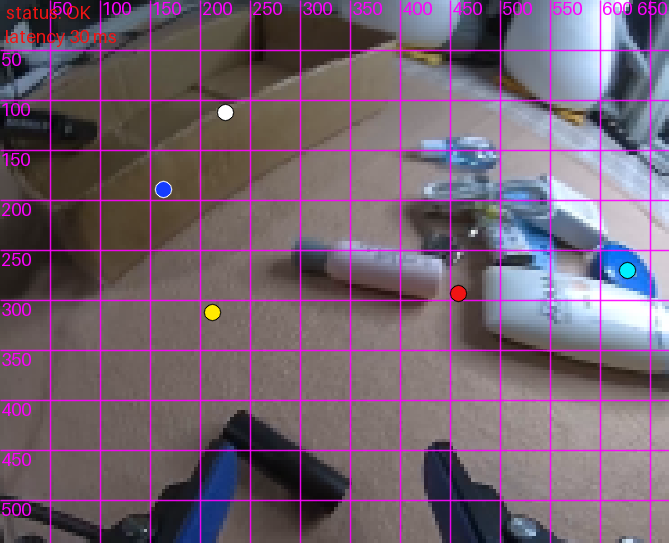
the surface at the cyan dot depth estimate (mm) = 203
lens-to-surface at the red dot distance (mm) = 198
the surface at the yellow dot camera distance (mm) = 185
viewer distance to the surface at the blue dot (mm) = 177
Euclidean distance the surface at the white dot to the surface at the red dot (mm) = 147
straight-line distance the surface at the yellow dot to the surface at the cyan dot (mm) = 247
